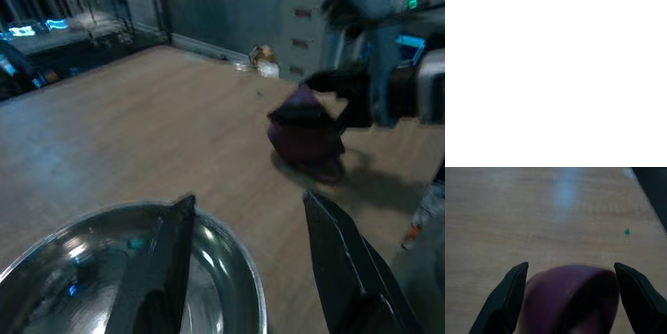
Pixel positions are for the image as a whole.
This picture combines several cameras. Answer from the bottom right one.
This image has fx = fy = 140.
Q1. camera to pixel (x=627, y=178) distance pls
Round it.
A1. 37 cm

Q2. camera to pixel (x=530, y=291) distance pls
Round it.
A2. 10 cm

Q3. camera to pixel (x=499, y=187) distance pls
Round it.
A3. 29 cm

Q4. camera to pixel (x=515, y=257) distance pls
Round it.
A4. 20 cm

